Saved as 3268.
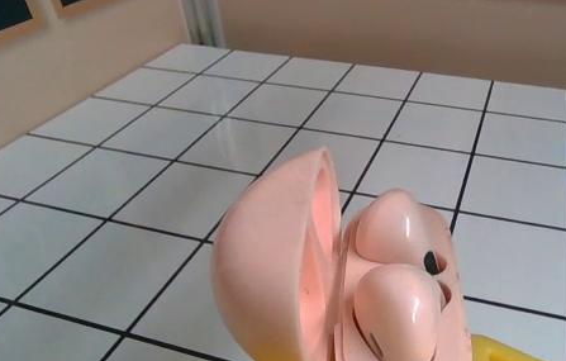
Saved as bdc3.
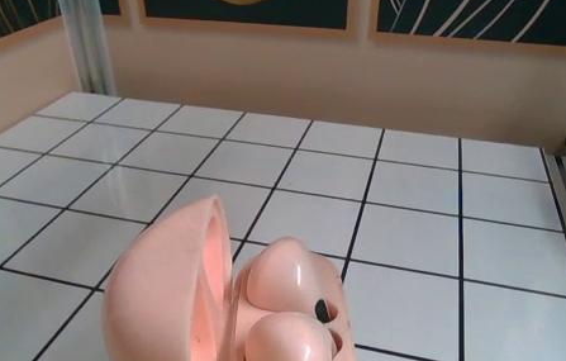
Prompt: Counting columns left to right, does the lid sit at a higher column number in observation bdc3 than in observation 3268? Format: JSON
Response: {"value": "no"}

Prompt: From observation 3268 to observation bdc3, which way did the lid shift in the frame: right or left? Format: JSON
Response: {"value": "left"}

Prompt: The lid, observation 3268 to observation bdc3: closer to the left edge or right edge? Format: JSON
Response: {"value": "left edge"}

